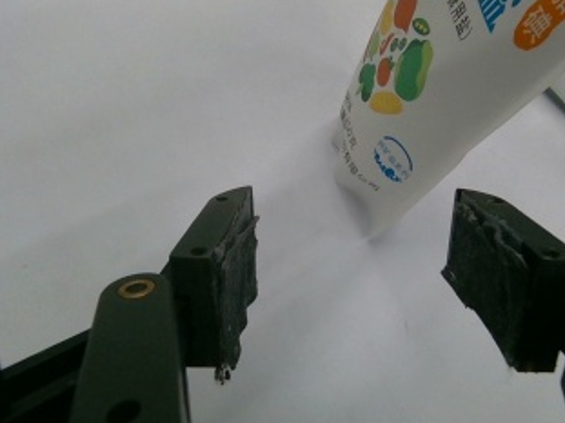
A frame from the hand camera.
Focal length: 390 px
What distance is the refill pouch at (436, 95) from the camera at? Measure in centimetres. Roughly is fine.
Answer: 12cm
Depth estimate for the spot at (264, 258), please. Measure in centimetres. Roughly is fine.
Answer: 16cm
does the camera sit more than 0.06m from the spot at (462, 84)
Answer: yep
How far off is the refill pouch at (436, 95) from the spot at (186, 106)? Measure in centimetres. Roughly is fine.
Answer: 12cm
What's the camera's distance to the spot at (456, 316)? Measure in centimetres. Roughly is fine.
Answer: 16cm
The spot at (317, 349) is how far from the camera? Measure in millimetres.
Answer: 148mm
